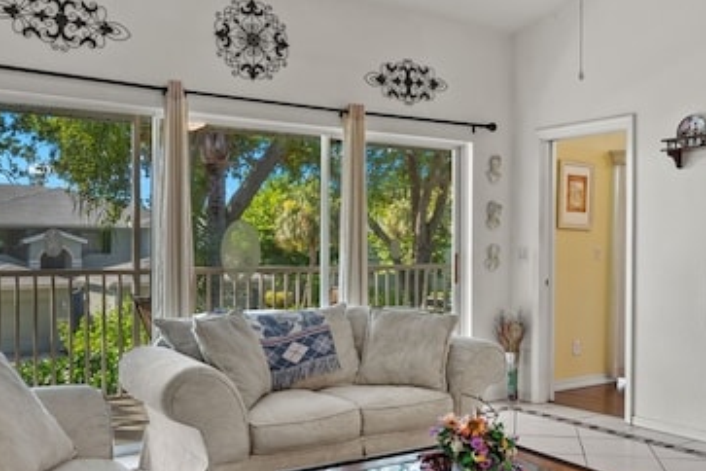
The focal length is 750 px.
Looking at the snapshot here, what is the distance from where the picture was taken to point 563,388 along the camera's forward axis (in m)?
6.10

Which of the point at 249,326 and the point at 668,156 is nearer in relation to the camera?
the point at 249,326

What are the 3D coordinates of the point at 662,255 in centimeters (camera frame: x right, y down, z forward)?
(204, 13, 479)

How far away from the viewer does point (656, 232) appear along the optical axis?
484 cm

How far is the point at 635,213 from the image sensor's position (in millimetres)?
4977

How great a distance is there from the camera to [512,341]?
570cm

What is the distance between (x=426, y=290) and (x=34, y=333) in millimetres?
2710

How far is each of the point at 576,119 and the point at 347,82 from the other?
1687mm

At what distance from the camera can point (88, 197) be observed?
4354mm

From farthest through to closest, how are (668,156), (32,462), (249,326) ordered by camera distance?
(668,156) > (249,326) > (32,462)

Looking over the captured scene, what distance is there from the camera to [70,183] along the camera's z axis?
430cm

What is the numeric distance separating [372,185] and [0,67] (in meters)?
2.48

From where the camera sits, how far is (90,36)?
4.19m

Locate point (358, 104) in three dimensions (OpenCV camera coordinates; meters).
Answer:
(0.05, -0.89, 5.10)

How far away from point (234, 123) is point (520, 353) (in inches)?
111

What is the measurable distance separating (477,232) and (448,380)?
1.87m

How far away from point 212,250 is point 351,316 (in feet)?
3.22

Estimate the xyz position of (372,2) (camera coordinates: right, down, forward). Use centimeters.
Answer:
(14, -160, 519)

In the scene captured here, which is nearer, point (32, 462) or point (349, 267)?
point (32, 462)

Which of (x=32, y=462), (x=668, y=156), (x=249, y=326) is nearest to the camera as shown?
(x=32, y=462)

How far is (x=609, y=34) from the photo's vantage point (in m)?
5.10

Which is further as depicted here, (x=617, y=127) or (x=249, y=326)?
(x=617, y=127)

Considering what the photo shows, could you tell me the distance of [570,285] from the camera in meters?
6.14
